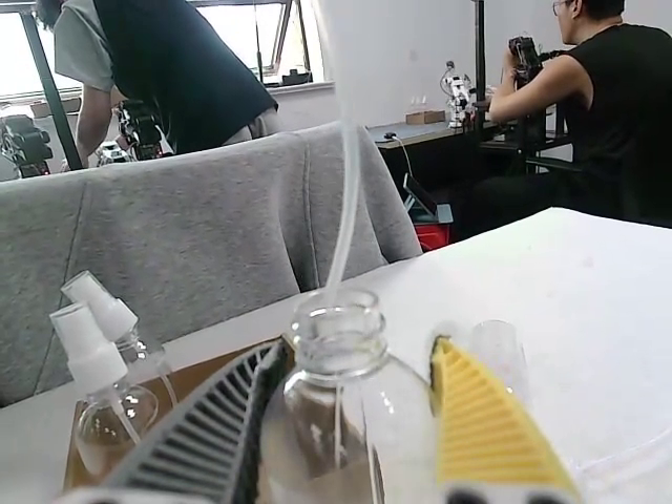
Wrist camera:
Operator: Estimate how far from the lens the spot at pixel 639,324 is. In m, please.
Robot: 0.41 metres
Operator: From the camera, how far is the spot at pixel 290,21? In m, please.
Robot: 2.86 metres
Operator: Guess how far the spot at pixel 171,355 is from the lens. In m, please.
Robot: 0.48 metres
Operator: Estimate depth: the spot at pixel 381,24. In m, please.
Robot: 2.98 metres
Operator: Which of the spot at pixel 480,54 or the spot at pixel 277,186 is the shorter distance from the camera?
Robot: The spot at pixel 277,186
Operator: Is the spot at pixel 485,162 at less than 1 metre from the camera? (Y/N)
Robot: N
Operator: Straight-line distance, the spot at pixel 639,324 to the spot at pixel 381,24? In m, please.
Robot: 2.97 metres
